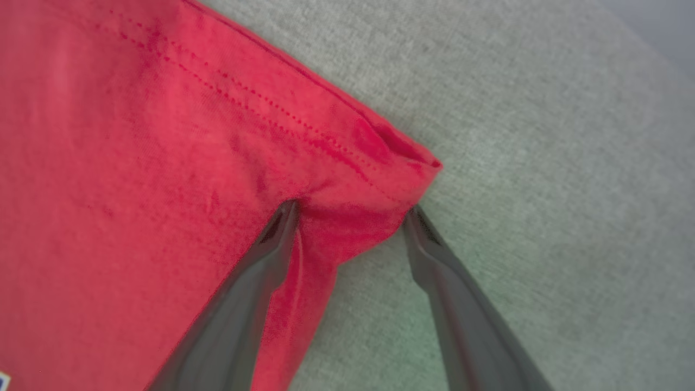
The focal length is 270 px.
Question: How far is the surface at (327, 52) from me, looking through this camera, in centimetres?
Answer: 9.2 cm

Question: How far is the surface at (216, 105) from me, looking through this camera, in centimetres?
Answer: 9.3 cm

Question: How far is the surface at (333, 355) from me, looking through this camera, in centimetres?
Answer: 10.2 cm

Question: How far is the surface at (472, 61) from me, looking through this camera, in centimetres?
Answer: 9.0 cm

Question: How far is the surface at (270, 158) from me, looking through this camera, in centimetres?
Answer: 9.6 cm

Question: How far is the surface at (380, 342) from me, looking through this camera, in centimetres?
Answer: 10.2 cm

